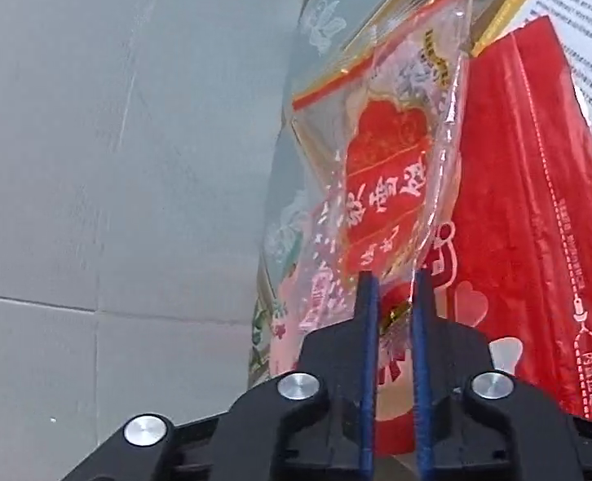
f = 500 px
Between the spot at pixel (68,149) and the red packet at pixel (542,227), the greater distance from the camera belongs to the spot at pixel (68,149).
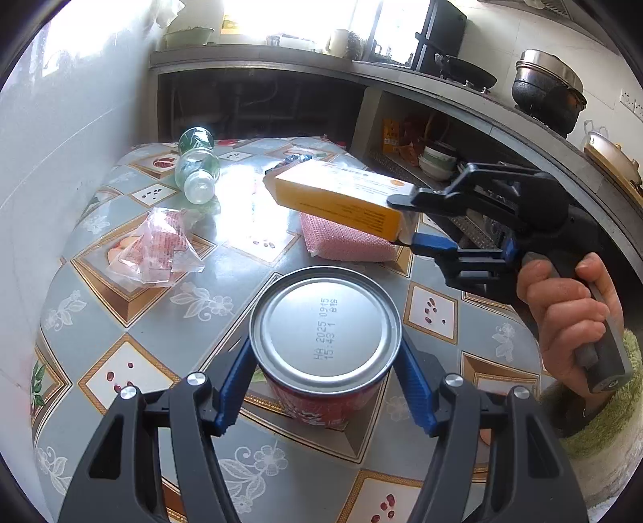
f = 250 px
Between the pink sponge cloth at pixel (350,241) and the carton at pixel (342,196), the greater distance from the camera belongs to the pink sponge cloth.
